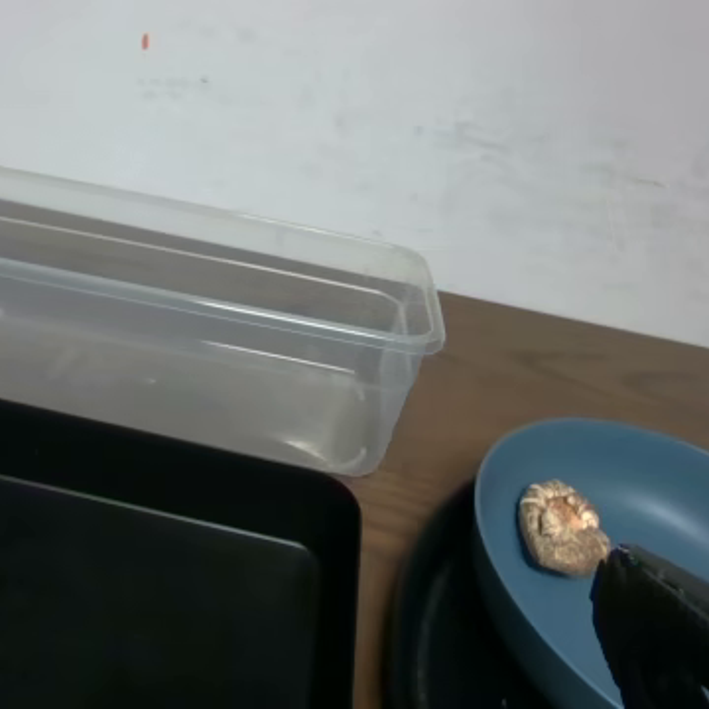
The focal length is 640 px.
The shallow black tray at (166, 548) is to the right of the end effector, true?
Answer: no
Should the TCP slide left or right to align with the dark blue plate at (682, 505)? Tell me briefly.
Answer: Right, judging by the image.
Measured only along the gripper's pointing direction, how far away from the fingertips is the dark blue plate at (682, 505)? Tell me briefly.
Answer: Roughly 21.3cm ahead of the tips.
Determine if the end effector, advanced 39cm along its pointing direction, would still be short of the shallow black tray at (166, 548).
Answer: no
